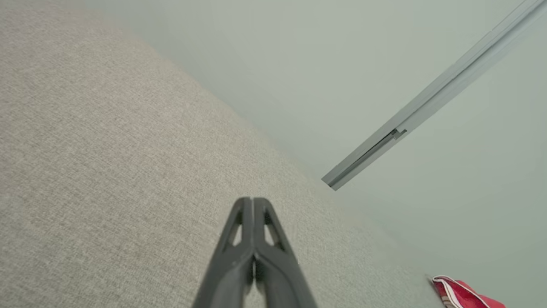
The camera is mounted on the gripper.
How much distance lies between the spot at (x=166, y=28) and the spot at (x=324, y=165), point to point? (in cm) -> 53.6
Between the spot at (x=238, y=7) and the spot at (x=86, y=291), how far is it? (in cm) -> 68.2
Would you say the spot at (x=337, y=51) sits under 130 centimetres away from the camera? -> yes
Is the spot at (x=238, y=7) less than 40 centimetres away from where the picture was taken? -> no
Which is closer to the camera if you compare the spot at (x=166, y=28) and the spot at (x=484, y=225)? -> spot at (x=166, y=28)
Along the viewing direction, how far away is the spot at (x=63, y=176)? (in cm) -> 18.6
